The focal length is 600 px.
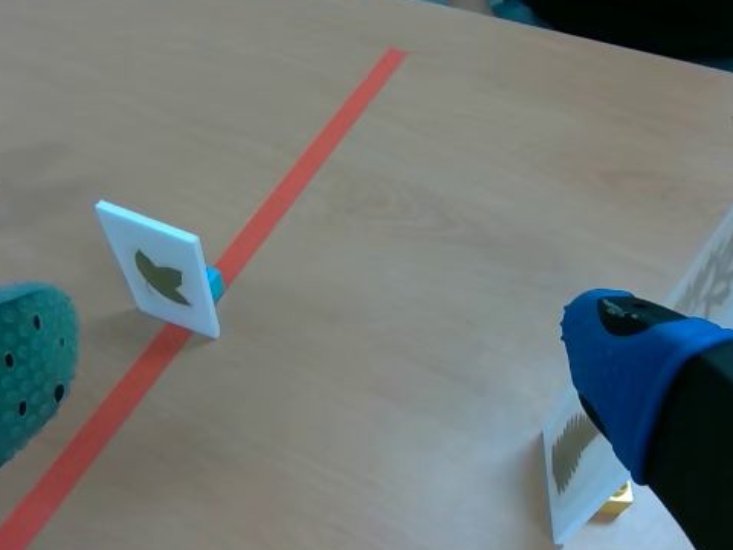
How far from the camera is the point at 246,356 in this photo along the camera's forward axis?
380 mm

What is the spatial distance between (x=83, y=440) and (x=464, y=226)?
29.0cm

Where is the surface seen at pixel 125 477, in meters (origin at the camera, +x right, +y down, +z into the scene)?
(-0.135, 0.114, 0.333)

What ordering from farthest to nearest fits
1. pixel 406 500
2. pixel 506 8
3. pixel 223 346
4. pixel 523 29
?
pixel 506 8, pixel 523 29, pixel 223 346, pixel 406 500

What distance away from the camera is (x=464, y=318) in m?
0.396

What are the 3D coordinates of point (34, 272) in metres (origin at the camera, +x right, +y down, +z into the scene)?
(-0.234, -0.001, 0.422)

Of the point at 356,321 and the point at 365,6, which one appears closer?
the point at 356,321

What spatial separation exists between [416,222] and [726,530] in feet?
1.245

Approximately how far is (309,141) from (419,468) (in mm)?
286

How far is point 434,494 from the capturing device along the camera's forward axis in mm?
327

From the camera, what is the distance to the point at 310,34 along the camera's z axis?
59.6cm

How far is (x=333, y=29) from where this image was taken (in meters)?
0.602

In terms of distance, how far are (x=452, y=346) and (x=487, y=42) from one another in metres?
0.347

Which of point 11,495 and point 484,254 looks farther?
point 484,254

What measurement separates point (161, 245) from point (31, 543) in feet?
0.567

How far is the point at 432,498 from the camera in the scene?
326 millimetres

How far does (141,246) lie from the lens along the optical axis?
341 mm

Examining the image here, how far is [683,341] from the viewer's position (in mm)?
84

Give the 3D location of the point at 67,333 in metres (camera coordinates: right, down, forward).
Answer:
(-0.055, 0.011, 0.110)

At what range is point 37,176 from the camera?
481 millimetres

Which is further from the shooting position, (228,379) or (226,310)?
(226,310)

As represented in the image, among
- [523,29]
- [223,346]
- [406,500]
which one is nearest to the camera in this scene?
[406,500]

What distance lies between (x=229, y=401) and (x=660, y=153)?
39.4 centimetres
